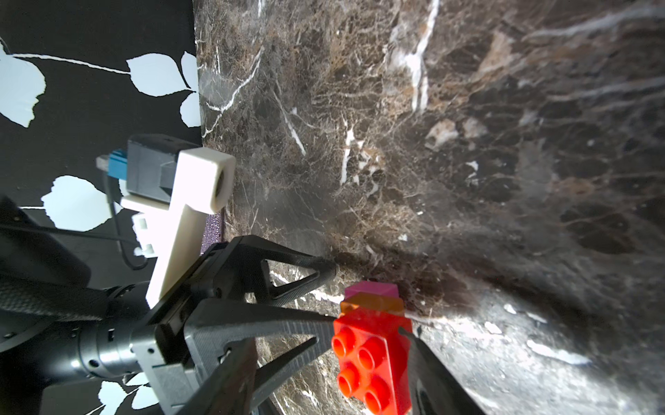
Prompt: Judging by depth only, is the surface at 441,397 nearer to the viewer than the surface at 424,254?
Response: yes

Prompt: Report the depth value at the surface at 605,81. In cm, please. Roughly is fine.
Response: 8

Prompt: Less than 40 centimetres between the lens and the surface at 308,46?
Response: yes

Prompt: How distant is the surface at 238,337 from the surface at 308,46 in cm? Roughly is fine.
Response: 21

